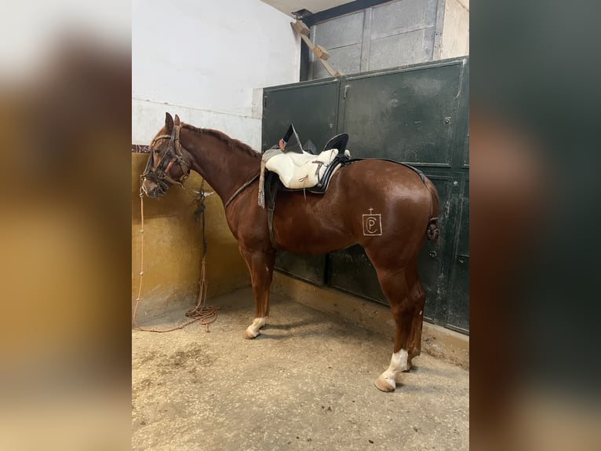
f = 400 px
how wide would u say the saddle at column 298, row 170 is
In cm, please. ~44 centimeters
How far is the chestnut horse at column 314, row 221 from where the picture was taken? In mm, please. ~2748 millimeters
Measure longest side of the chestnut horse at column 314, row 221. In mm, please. ~2132 millimeters
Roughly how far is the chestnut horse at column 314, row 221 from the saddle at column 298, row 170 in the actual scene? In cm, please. ~37 centimeters
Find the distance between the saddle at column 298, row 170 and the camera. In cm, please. ~271 centimeters
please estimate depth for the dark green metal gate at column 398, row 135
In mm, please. ~3010 millimeters
